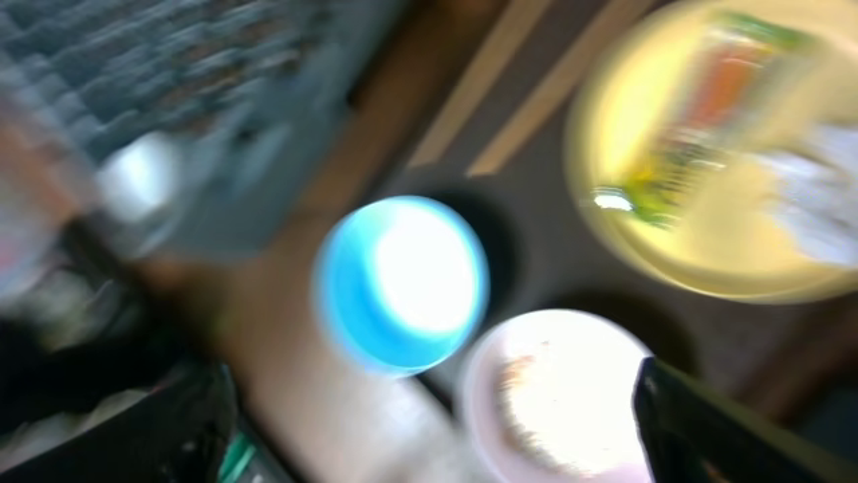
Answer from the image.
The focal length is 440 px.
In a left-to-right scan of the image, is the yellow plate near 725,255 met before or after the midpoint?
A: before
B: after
B
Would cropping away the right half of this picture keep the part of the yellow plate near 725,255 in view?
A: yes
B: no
B
